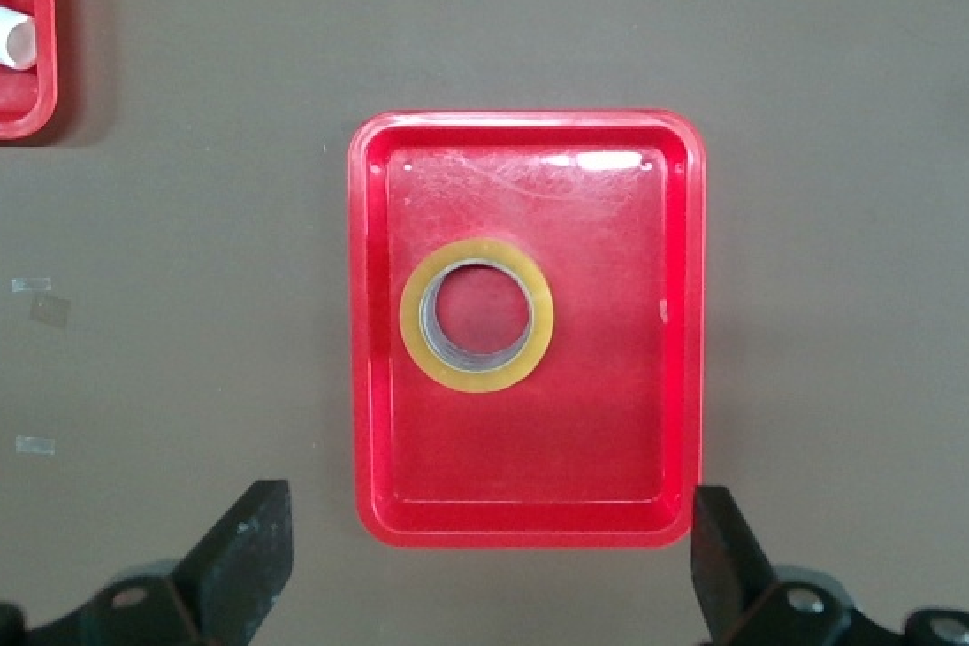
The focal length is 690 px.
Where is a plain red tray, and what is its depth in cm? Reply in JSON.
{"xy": [577, 457], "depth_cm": 55.3}
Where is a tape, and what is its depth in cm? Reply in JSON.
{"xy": [465, 372], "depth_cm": 49.7}
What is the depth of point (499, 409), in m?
0.55
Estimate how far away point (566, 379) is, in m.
0.55
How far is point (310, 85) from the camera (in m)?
0.54
